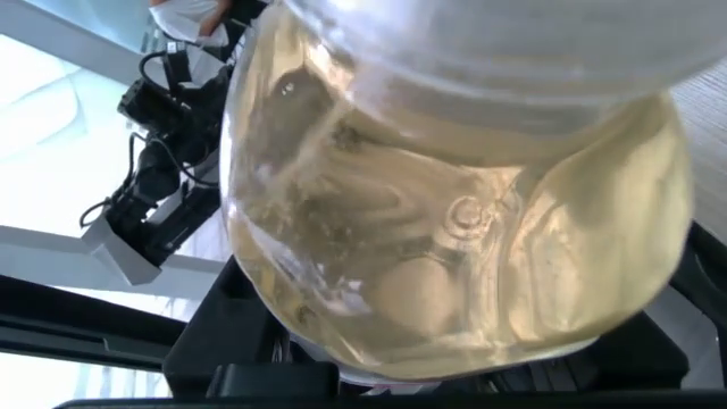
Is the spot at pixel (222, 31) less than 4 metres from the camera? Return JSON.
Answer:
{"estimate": true}
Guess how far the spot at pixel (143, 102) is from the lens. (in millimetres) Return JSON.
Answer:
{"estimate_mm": 431}
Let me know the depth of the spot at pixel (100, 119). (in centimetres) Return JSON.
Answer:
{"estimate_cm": 152.5}
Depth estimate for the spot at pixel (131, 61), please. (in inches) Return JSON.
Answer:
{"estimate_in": 63.7}
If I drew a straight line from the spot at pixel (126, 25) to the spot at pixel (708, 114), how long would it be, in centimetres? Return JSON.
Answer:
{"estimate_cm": 212.8}
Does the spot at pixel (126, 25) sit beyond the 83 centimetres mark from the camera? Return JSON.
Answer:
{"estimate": true}
